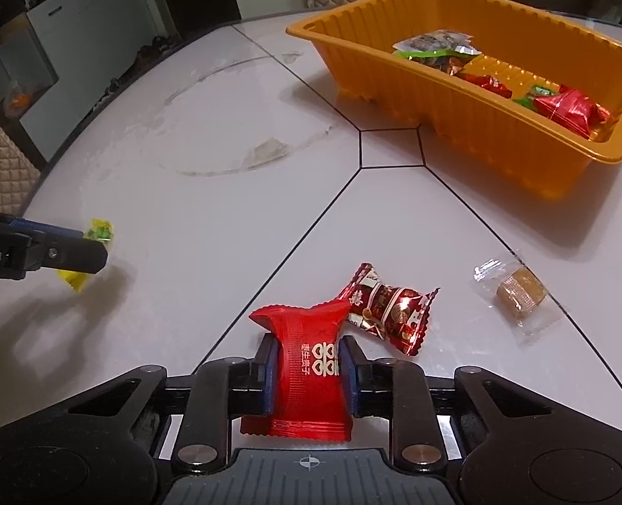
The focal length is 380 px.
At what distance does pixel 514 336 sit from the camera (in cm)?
16.9

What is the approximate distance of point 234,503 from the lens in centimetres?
4.6

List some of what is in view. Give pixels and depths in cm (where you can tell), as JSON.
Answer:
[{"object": "clear-wrapped brown candy", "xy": [517, 295]}, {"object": "dark red foil candy", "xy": [387, 308], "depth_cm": 17.3}, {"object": "red packet", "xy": [310, 369], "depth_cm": 12.7}]

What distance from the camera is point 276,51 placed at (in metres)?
0.412

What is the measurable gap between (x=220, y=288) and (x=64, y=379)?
12.2 cm

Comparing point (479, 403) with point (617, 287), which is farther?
point (617, 287)

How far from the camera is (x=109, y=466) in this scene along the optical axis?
49 millimetres

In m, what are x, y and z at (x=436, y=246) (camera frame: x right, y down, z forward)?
(0.072, -0.003, 0.210)

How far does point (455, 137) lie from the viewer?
0.251 m

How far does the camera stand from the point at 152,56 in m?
2.366

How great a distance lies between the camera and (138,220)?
0.884 feet

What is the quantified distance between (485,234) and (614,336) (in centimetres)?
9.9

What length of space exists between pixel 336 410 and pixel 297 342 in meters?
0.028

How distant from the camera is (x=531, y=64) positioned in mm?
300

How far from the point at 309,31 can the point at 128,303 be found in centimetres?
24.5

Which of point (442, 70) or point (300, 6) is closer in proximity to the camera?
point (442, 70)

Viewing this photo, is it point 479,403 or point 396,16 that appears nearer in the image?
point 479,403

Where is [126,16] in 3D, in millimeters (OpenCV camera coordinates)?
(-1346, -1728, 2154)
